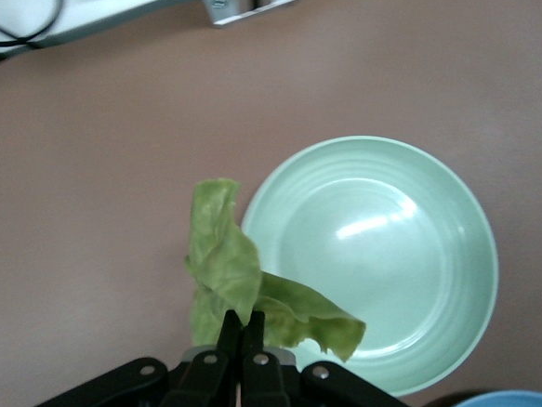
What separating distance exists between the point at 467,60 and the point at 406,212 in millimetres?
161

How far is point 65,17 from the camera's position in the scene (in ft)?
1.155

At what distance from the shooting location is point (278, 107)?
1.062ft

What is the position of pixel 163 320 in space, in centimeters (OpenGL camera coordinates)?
(-8.6, -9.4, -28.6)

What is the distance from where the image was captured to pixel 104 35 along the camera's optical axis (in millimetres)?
335

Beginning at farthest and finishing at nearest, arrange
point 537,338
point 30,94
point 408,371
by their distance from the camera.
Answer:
point 30,94
point 537,338
point 408,371

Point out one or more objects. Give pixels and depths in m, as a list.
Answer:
- lettuce (231, 269): 0.160 m

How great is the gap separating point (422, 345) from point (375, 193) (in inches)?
4.91

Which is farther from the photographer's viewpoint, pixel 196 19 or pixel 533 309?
pixel 196 19

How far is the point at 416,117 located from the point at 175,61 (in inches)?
8.90

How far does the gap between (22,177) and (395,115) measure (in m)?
0.332

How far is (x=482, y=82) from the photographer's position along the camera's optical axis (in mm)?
333

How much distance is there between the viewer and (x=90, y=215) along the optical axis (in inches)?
11.87

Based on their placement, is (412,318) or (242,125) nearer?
(412,318)

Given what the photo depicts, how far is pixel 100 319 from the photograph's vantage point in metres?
0.285

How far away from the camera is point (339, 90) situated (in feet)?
1.077

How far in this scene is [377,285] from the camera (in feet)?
0.950

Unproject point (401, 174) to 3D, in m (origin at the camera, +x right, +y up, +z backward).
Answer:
(0.108, 0.024, -0.301)
